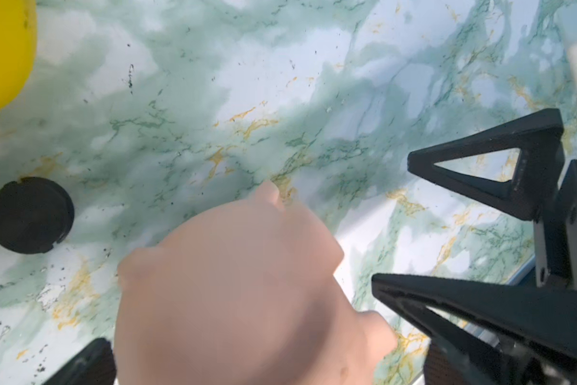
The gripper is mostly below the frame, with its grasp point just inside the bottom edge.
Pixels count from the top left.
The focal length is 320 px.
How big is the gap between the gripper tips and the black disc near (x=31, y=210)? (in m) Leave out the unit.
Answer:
0.134
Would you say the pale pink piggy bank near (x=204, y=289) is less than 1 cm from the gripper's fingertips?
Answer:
Nope.
